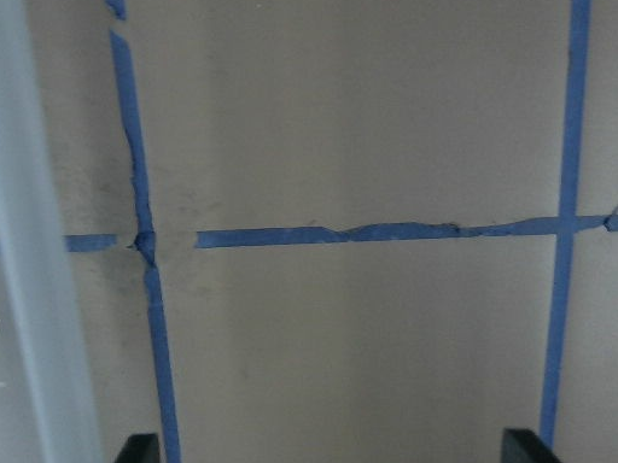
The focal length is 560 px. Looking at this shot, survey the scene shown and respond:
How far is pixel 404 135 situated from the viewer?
303mm

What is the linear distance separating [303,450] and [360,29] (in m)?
0.256

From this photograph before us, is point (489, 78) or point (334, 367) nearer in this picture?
point (489, 78)

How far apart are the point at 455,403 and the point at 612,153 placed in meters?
0.172

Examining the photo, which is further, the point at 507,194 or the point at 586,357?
the point at 586,357

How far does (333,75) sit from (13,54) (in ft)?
0.549

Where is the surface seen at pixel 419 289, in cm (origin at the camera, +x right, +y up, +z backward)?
(6.4, -3.4, -32.8)

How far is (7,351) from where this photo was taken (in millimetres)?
334

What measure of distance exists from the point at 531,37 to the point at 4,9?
10.65 inches

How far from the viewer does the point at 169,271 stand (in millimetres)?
322

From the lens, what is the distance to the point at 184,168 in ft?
1.003

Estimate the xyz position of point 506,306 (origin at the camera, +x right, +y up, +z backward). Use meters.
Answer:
(0.116, -0.045, -0.332)

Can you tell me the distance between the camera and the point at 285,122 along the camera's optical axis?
11.81 inches

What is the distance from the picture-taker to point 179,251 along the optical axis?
0.319 metres

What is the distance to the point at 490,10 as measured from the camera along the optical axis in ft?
0.940

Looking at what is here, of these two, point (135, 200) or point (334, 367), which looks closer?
point (135, 200)

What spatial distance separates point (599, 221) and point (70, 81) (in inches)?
11.79

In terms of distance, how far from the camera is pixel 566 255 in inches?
12.75

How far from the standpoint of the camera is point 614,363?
1.128 feet

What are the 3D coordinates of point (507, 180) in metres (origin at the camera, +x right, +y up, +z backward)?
(0.109, 0.028, -0.311)

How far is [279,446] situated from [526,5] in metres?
0.292
